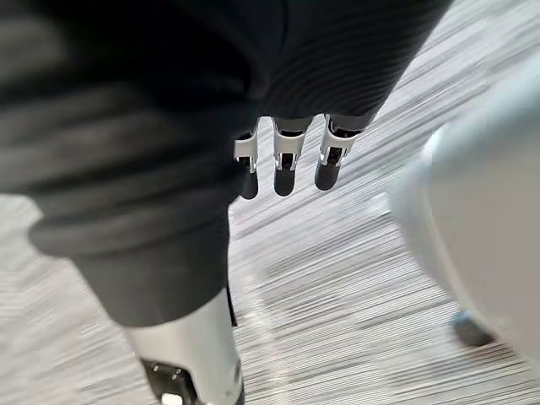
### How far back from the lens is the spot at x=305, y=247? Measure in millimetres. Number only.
602

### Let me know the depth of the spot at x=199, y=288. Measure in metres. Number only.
0.061

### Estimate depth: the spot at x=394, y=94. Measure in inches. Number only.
21.1

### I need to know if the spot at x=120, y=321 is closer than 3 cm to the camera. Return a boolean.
False

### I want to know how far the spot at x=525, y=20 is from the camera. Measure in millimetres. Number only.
453

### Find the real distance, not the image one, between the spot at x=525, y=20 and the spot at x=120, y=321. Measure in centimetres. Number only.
76.5

